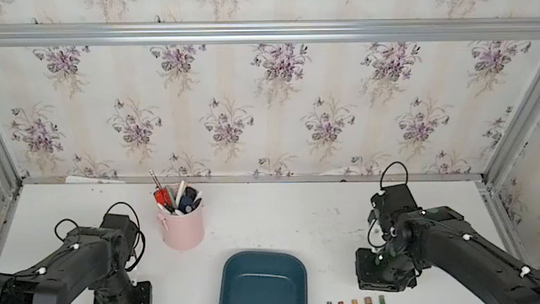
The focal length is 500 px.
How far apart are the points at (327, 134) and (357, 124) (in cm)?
7.1
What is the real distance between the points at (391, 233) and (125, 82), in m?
0.649
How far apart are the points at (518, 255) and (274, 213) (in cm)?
56.0
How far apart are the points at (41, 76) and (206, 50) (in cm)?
34.9
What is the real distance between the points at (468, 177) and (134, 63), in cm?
85.7
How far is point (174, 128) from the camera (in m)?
1.158
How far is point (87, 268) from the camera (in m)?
0.661
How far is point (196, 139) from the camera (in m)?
1.183
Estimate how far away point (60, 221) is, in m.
0.733
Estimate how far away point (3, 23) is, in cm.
95.8
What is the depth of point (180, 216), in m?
1.015
